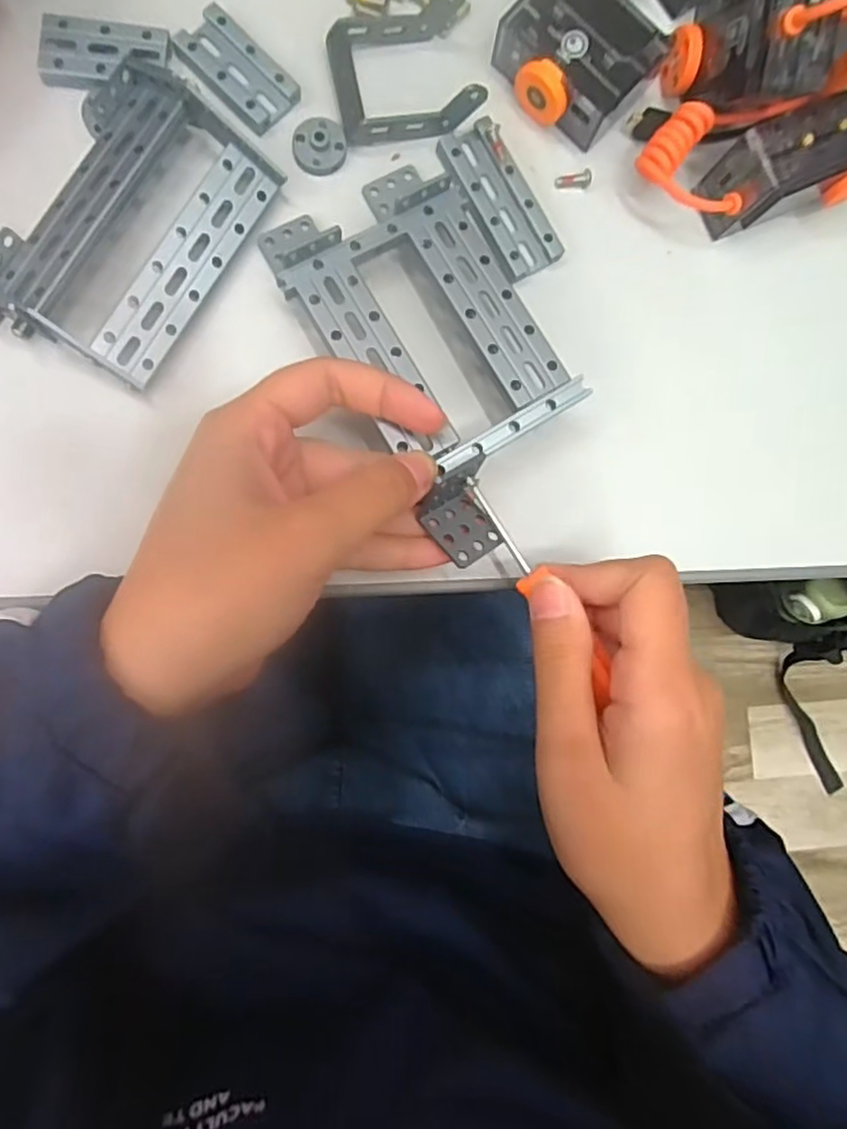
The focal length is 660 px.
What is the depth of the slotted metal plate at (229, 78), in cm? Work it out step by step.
Endpoints: (181, 31), (275, 125)
Physical span ≈ 5.4 cm
Span in pixels = √((275 − 181)² + (125 − 31)²) = 133 px
Distance = focal length × physical span ÷ span in pixels = 660 × 5.4 ÷ 133 = 26.8 cm
